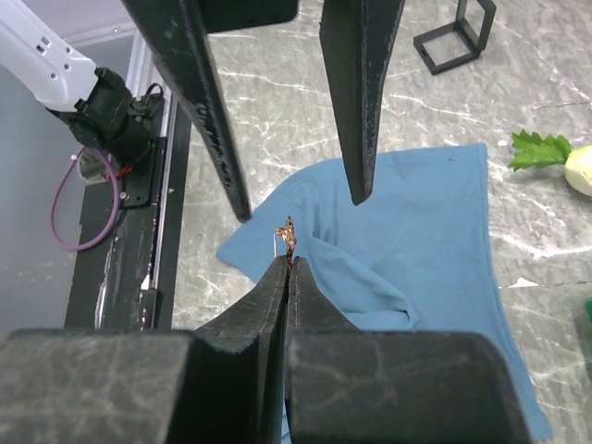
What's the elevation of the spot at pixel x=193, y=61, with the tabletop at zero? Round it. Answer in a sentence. It's 36 centimeters up.
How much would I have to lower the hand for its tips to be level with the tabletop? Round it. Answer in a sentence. The tips are 29 centimeters up.
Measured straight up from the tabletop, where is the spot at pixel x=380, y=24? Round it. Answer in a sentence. Its height is 35 centimeters.
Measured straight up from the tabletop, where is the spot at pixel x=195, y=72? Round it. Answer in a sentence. Its height is 36 centimeters.
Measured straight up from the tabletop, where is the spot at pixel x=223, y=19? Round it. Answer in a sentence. Its height is 34 centimeters.
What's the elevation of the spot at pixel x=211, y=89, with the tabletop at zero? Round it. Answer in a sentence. Its height is 36 centimeters.
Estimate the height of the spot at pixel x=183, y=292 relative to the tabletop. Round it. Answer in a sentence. It's 0 centimeters up.
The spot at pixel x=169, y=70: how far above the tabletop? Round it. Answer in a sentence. It's 36 centimeters up.
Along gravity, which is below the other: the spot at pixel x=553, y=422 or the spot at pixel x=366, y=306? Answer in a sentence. The spot at pixel x=553, y=422 is lower.
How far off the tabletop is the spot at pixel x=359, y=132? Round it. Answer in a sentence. Its height is 33 centimeters.
